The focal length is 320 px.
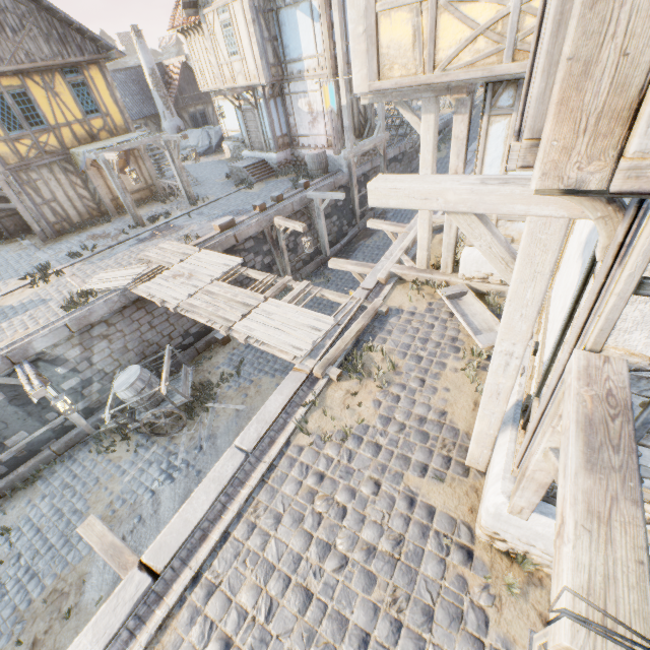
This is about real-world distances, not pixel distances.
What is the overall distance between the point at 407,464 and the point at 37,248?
58.3ft

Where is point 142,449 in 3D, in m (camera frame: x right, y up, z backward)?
(-5.28, -3.60, -9.41)

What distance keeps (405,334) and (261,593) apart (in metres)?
4.76

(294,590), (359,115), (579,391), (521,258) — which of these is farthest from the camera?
(359,115)

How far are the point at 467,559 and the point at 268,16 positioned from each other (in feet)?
63.6

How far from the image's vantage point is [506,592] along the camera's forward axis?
135 inches

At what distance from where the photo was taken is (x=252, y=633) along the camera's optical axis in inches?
138

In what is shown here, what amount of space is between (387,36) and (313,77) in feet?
37.8

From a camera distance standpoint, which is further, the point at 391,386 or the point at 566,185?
the point at 391,386

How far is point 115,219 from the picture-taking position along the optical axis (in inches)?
625

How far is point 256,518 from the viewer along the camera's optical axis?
4.39 metres

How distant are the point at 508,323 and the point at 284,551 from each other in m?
3.73

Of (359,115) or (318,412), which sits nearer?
(318,412)

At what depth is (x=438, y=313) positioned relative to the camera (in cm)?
702

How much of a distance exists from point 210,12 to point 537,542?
21.6m

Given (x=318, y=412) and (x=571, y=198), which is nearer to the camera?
(x=571, y=198)

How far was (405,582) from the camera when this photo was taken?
11.9 feet

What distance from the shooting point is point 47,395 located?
885cm

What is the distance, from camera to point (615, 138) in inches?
50.4

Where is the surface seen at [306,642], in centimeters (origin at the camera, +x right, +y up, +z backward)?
(-20, -331, -339)

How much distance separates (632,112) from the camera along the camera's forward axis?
1217mm

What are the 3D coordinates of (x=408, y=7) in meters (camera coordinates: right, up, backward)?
(1.23, 4.64, -4.75)

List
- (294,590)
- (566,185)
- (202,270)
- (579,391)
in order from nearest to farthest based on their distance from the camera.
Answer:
(566,185)
(579,391)
(294,590)
(202,270)
